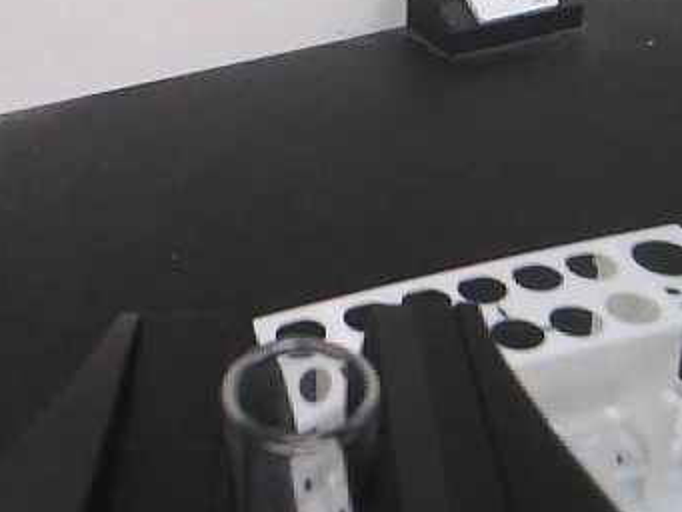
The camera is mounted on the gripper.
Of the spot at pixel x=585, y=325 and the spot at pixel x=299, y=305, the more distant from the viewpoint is the spot at pixel x=299, y=305.
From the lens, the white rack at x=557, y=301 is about 45.9 centimetres away.
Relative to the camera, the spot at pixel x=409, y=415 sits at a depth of 10.0 centimetres.
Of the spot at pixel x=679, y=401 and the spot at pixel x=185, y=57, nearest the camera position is the spot at pixel x=679, y=401.
